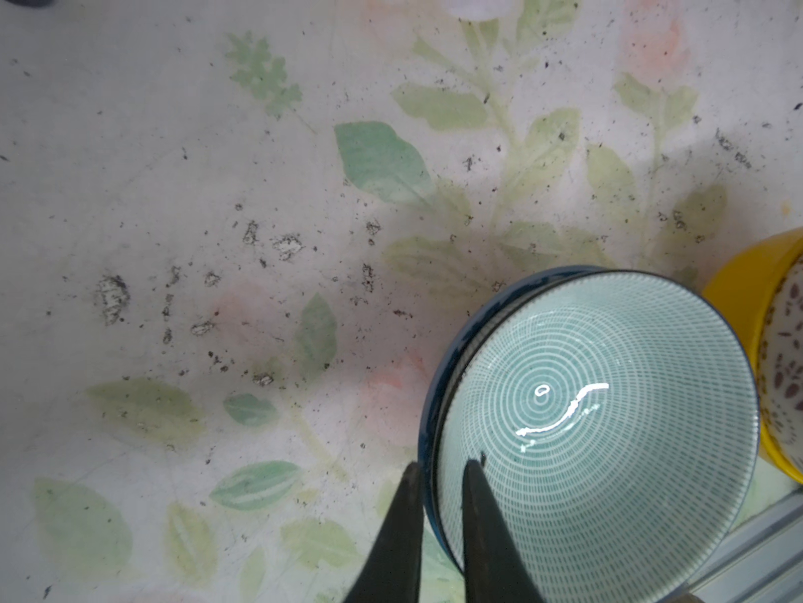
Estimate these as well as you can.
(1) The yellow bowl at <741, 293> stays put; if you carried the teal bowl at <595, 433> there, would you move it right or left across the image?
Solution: Right.
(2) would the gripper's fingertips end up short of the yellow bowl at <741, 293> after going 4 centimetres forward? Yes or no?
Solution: Yes.
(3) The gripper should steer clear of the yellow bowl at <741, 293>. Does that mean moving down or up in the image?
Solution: Down.
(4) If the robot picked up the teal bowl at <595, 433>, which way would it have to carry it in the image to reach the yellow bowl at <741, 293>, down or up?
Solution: Up.
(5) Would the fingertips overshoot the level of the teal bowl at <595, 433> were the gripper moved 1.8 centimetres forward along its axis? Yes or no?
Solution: No.
